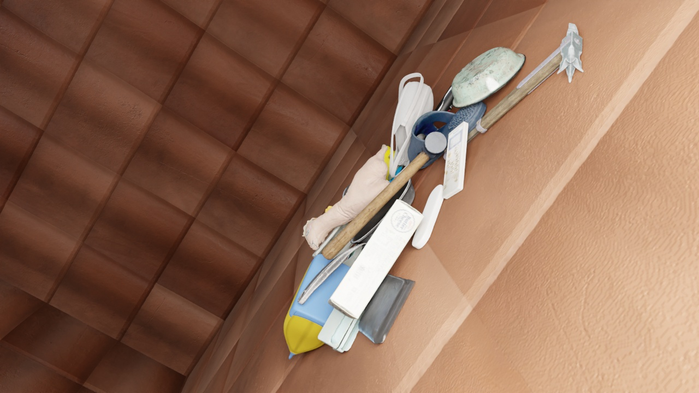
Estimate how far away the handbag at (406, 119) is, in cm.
117.0
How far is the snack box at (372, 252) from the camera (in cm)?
87.0
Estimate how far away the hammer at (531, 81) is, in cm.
84.5
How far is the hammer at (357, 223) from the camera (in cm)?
97.2
